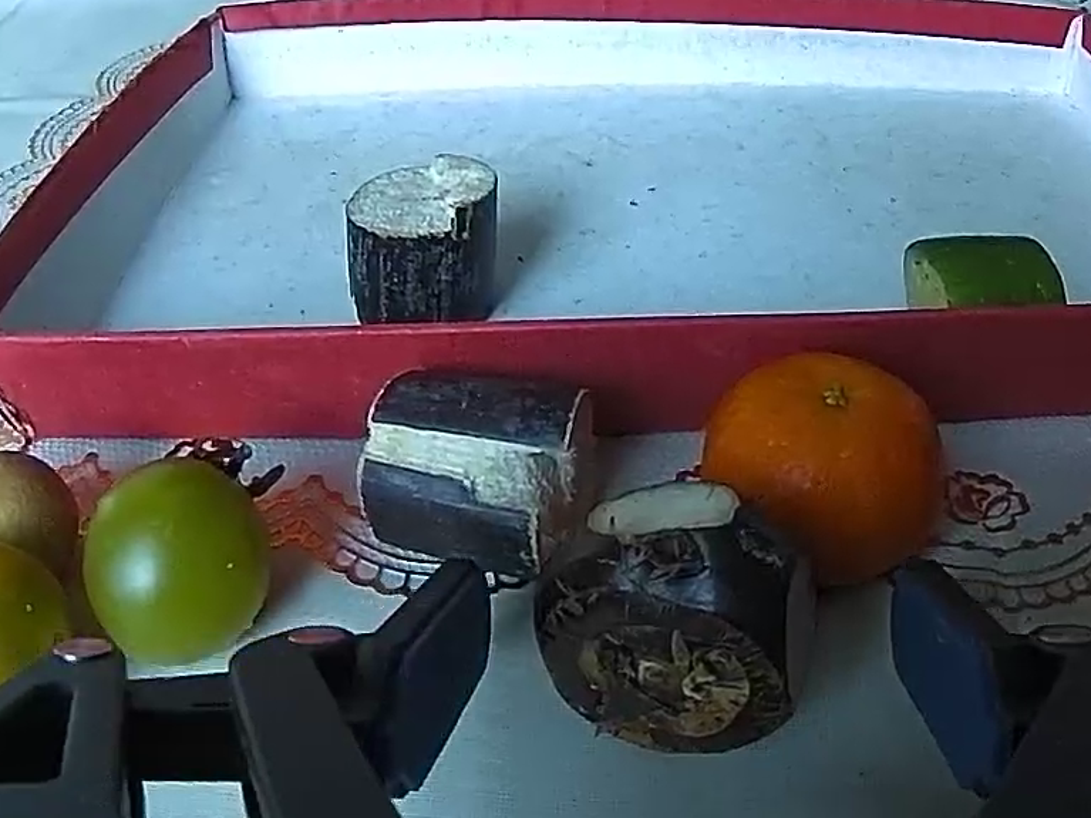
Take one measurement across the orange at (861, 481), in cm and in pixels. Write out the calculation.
Real size: about 4.2 cm
Endpoints: (744, 376), (927, 541)
Size in the image = sqrt((927 - 744)^2 + (541 - 376)^2) = 246 px
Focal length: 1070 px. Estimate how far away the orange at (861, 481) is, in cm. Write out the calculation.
Distance from the camera = focal length * real size / size in the image = 1070 * 4.2 / 246 = 18.3 cm
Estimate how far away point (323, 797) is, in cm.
7.0
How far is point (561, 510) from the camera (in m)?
0.170
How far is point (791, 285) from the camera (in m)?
0.264
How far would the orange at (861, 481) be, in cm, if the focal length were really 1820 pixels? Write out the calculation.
Distance from the camera = focal length * real size / size in the image = 1820 * 4.2 / 246 = 31.1 cm
